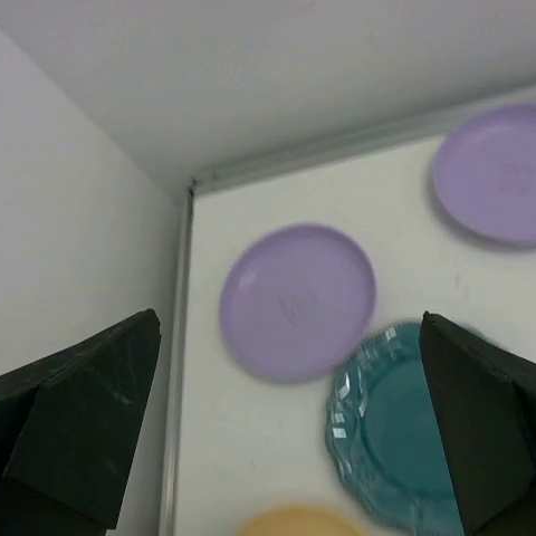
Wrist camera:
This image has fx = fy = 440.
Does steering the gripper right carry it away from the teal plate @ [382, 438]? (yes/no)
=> No.
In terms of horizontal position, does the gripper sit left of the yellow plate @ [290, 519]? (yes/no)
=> No.
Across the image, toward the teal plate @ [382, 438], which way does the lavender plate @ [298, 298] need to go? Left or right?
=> Right.
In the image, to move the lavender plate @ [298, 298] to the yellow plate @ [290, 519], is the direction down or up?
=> Down.
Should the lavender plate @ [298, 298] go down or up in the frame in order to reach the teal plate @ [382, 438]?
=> Down.
